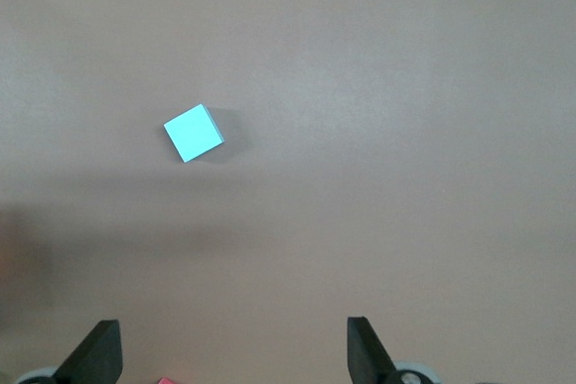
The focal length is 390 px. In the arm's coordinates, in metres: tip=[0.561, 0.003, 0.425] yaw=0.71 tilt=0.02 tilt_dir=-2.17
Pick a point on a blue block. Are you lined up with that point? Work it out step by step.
Blue block: pixel (193, 131)
Spot straight below the gripper: (256, 188)
Error right in the image: about -0.082 m
Error up in the image: about 0.086 m
Image right, in the arm's axes = (cos(yaw), sin(yaw)) = (cos(0.71), sin(0.71)) = (0.758, 0.652)
Image up, in the arm's axes = (-sin(yaw), cos(yaw)) = (-0.652, 0.758)
Move = error right * image right + error up * image up = -0.082 * (0.758, 0.652) + 0.086 * (-0.652, 0.758) = (-0.118, 0.012) m
Target = tip + move = (0.561, 0.003) + (-0.118, 0.012) = (0.443, 0.015) m
Length of the move = sqrt((-0.118)^2 + 0.012^2) = 0.119 m
Lined up (within 0.02 m)? 0.119 >= 0.02, so no
